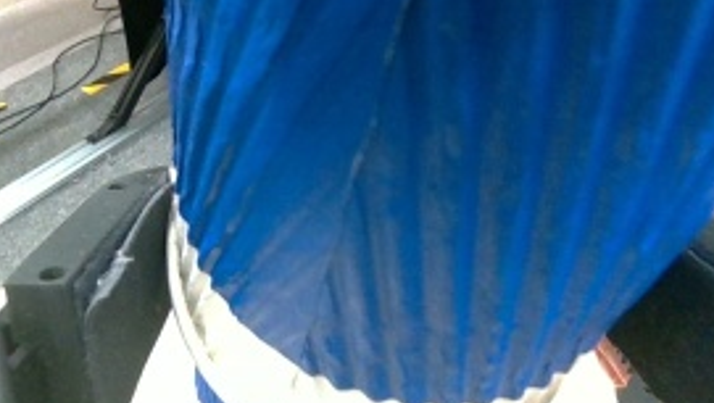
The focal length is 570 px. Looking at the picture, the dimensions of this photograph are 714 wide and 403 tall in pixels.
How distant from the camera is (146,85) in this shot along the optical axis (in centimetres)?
175.4

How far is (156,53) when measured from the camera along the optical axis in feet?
5.134

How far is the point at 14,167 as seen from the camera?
4.709 feet

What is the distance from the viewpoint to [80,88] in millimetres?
1720

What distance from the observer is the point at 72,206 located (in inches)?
53.96

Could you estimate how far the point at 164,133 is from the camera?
1617 mm

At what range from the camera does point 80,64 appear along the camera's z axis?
1811mm

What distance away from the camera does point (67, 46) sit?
6.132 feet

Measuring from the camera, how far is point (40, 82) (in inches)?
67.04
